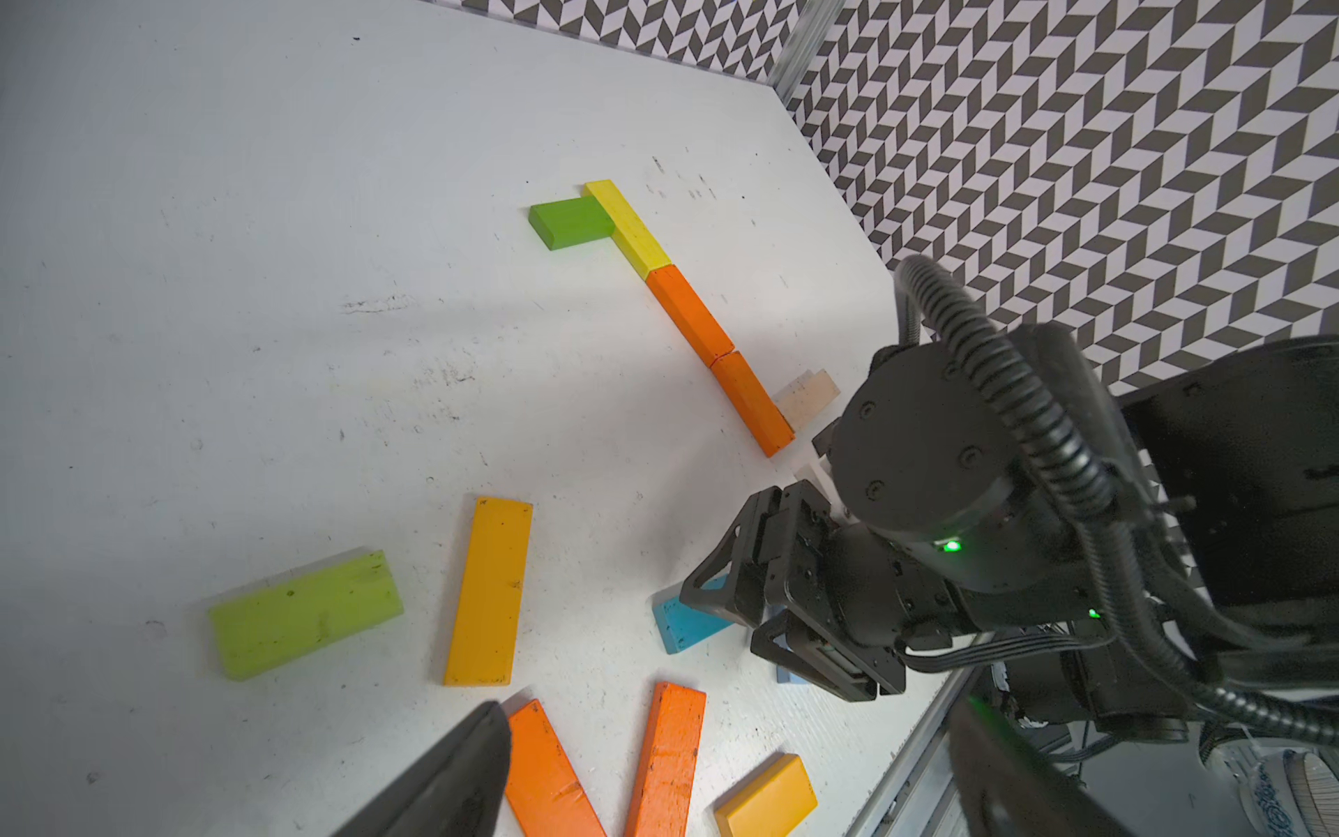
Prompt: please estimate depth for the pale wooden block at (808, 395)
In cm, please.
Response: 45.1 centimetres or so.

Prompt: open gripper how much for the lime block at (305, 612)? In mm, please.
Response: About 33 millimetres.

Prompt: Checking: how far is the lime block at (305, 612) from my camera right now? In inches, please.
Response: Estimated at 8.0 inches.

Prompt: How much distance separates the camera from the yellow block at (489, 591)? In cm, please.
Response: It's roughly 24.3 centimetres from the lens.

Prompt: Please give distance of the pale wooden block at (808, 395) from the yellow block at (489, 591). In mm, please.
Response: Around 318 millimetres, point to point.

